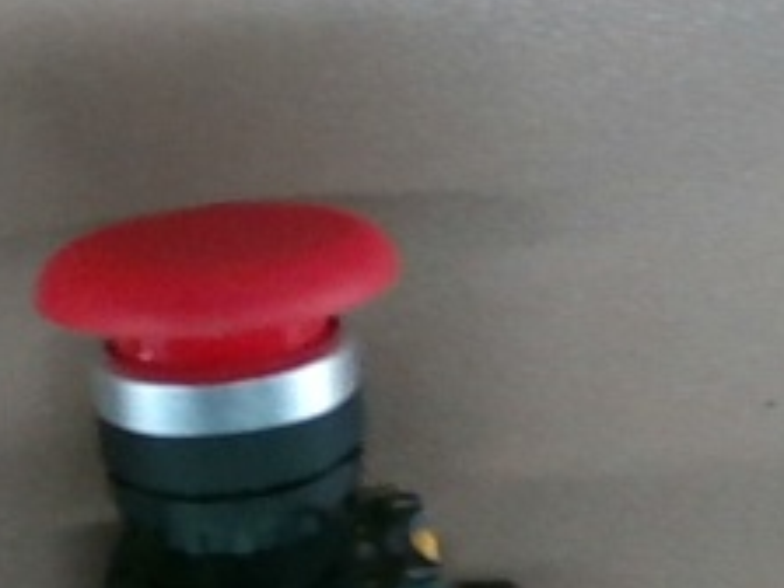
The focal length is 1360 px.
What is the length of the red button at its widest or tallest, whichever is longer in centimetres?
3.6
